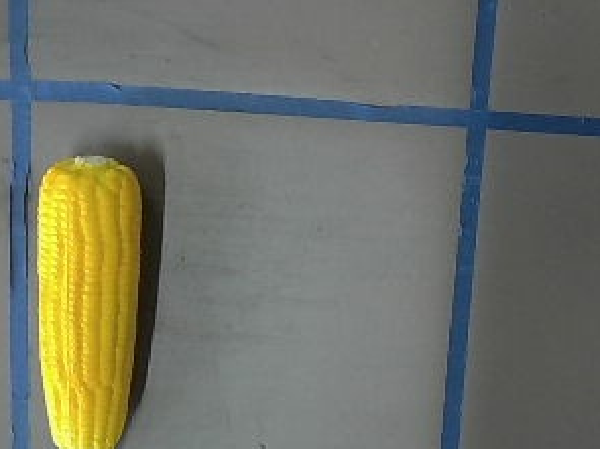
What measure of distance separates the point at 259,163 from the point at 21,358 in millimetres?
174

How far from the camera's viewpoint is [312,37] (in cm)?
47.9

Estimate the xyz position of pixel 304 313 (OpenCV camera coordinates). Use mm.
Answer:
(3, 48, 513)

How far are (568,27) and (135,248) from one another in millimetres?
246

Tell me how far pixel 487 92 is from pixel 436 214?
69mm

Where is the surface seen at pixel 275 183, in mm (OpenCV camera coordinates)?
(-13, -22, 499)

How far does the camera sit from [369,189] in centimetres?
49.3

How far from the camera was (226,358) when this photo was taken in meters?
0.525

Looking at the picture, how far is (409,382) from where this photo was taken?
0.514 m

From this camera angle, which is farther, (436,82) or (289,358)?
(289,358)

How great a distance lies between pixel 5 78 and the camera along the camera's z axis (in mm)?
506

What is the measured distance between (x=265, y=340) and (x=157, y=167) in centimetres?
11.0

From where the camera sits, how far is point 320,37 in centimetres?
47.8

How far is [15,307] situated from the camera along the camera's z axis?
0.535m

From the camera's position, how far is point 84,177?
1.547 feet

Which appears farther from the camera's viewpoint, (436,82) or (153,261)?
(153,261)

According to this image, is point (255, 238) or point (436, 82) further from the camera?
point (255, 238)

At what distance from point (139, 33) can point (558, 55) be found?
0.706 ft

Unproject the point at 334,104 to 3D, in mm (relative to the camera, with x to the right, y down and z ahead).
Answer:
(18, -62, 485)

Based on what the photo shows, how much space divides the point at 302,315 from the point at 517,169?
14.0 centimetres

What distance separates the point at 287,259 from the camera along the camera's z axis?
0.508m
